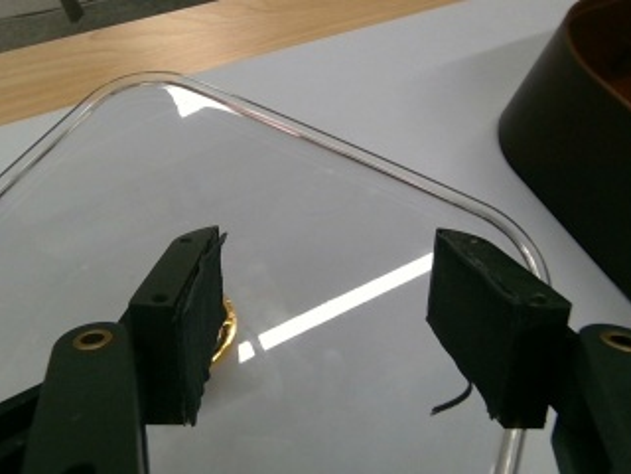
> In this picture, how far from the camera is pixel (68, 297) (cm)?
Approximately 17.3 centimetres.
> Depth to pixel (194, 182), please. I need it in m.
Estimated at 0.210 metres.
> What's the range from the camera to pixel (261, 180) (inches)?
The depth is 8.5 inches.
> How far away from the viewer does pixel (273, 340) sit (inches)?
Maybe 6.9 inches.
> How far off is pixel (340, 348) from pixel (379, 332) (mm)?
19 millimetres or so.
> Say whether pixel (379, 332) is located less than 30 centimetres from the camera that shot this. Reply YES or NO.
YES.
